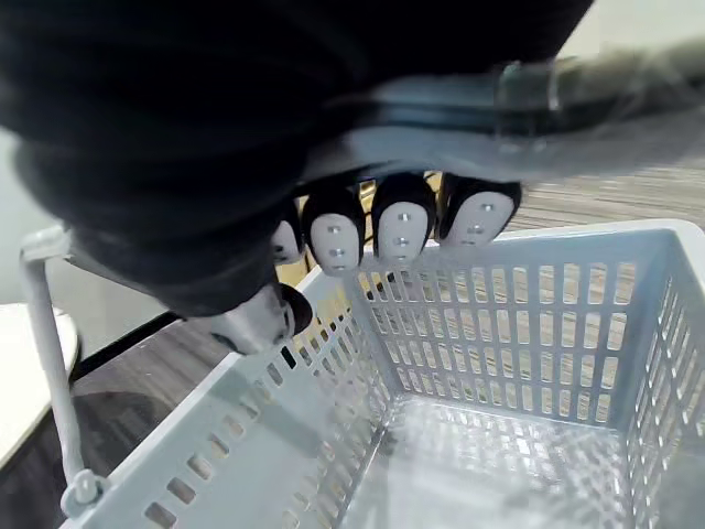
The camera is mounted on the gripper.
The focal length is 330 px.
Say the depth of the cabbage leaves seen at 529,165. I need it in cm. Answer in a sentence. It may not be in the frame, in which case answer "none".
none

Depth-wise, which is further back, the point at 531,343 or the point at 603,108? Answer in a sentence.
Of the two, the point at 531,343 and the point at 603,108, the farther is the point at 531,343.

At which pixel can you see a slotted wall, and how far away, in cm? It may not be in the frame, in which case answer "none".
529,332, 27 centimeters

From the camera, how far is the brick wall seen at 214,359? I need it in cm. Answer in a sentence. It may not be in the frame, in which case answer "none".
none

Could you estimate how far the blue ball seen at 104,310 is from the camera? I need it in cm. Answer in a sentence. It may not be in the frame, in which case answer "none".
none

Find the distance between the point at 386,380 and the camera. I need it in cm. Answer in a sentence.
From the look of it, the point at 386,380 is 38 centimeters from the camera.

